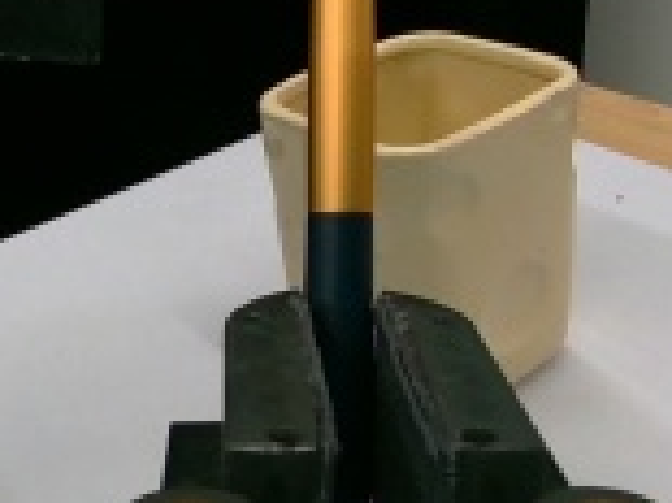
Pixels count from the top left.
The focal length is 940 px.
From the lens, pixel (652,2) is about 155 centimetres away.
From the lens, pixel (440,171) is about 27 centimetres away.
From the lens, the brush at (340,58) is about 9 centimetres away.
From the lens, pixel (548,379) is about 35 centimetres away.
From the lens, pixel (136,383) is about 37 centimetres away.
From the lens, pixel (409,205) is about 28 centimetres away.
